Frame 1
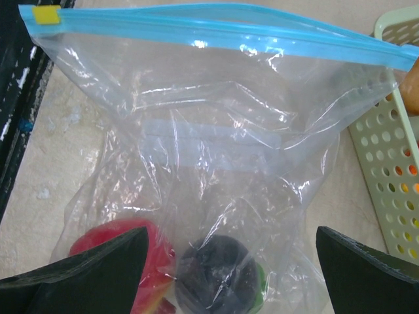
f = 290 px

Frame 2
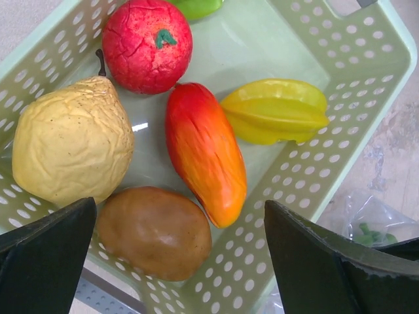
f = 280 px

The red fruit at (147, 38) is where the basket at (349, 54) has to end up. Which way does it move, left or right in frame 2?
Left
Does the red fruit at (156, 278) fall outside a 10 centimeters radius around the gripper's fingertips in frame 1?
No
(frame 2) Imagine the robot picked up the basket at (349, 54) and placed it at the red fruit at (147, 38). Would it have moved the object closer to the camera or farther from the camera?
Closer
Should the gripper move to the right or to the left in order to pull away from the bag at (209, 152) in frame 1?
Right
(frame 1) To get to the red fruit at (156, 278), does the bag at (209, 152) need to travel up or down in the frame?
Down
